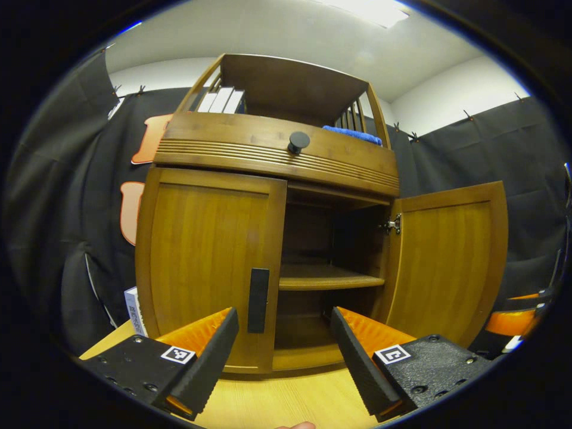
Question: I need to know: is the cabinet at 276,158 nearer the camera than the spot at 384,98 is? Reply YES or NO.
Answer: YES

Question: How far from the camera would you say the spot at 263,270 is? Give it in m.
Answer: 0.306 metres

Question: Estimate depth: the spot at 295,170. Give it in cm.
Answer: 35.8 centimetres

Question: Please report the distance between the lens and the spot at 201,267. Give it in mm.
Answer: 309 millimetres

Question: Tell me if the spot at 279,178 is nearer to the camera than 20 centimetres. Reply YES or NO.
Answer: NO

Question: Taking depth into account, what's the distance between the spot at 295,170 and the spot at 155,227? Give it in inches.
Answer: 11.5 inches

